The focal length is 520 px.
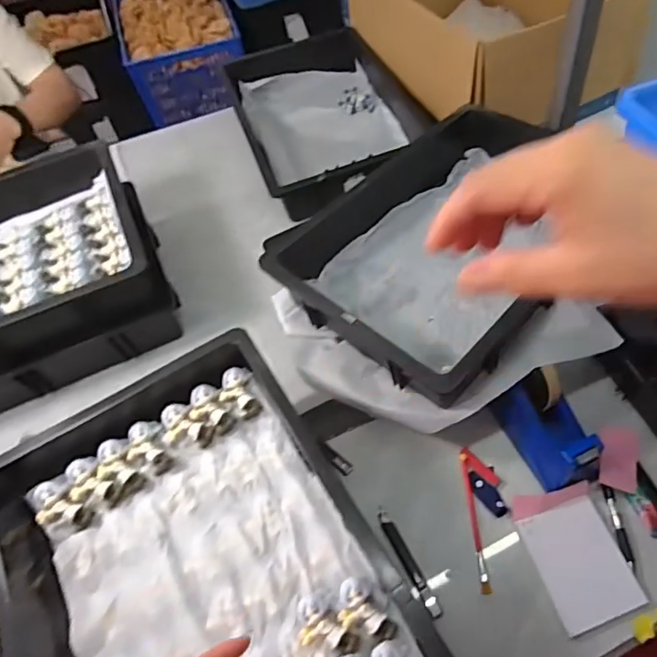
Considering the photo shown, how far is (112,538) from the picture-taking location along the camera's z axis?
591 mm

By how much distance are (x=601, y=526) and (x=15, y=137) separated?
1276 millimetres

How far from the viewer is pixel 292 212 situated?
898 mm

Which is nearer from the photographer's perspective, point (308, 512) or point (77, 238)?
point (308, 512)

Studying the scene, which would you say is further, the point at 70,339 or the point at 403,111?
the point at 403,111

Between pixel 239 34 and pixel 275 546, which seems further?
pixel 239 34

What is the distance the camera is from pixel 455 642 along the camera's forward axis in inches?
21.29

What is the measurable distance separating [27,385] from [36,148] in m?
0.629

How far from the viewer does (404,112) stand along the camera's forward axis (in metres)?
1.007

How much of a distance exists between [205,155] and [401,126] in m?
0.404

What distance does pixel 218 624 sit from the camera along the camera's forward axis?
1.668 ft

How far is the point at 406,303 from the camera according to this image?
0.677m

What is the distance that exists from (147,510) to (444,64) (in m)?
0.888

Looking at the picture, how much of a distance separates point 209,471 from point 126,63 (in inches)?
89.25

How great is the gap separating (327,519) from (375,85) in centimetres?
88.7

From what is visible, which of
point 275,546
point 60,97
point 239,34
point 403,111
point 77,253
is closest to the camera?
point 275,546

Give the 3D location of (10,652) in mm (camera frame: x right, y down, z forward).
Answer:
(-282, 296, 516)

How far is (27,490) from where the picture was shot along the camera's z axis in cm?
61.7

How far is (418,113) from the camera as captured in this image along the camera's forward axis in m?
0.993

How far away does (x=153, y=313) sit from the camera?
2.585ft

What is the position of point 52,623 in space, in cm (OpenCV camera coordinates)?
(-26.7, 29.5, 55.7)

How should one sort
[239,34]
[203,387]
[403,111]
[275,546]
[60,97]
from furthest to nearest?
1. [239,34]
2. [60,97]
3. [403,111]
4. [203,387]
5. [275,546]

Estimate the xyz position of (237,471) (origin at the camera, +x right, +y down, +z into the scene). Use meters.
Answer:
(-0.094, 0.159, 0.589)
